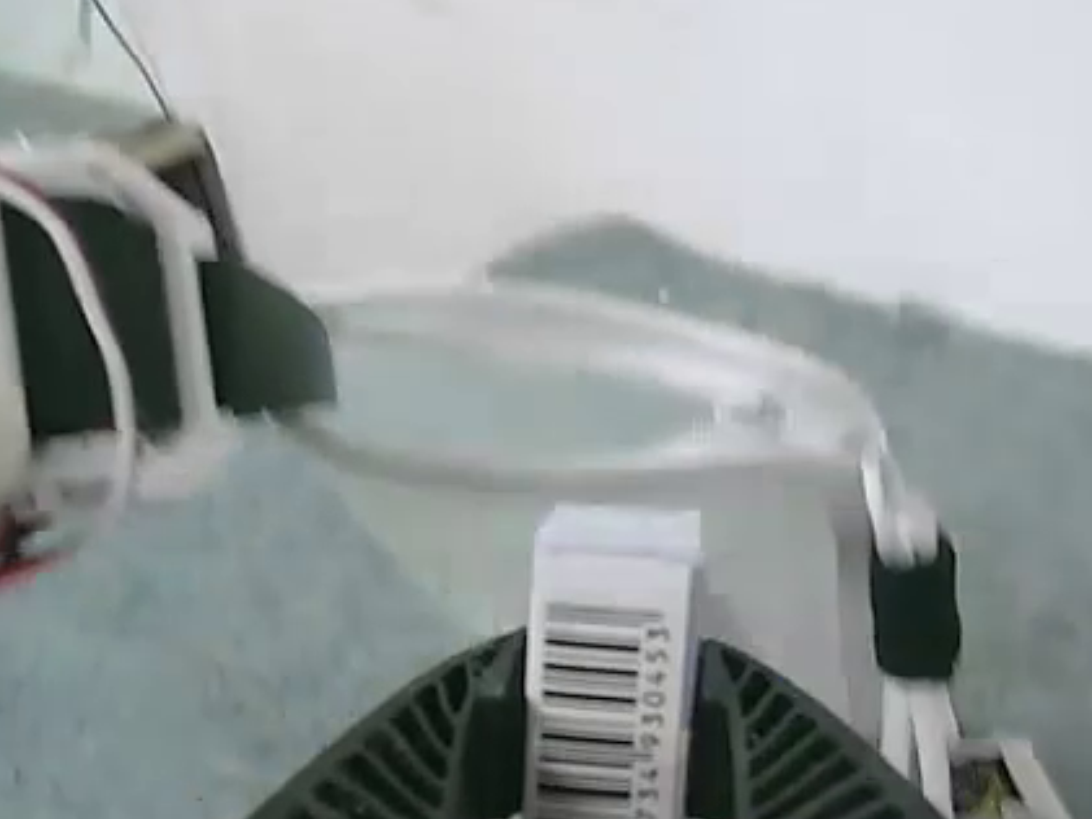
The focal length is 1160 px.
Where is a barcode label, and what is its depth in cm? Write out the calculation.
Location: (600, 778)
Opposite edges: (526, 777), (686, 784)
Size in pixels = sqrt((686 - 526)**2 + (784 - 777)**2) = 160 px
Physical size ~ 1.6 cm
Distance = focal length * physical size / size in pixels = 1160 * 1.6 / 160 = 11.6 cm
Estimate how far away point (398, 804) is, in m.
0.098
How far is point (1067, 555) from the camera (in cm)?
39.7
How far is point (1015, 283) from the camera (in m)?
0.529
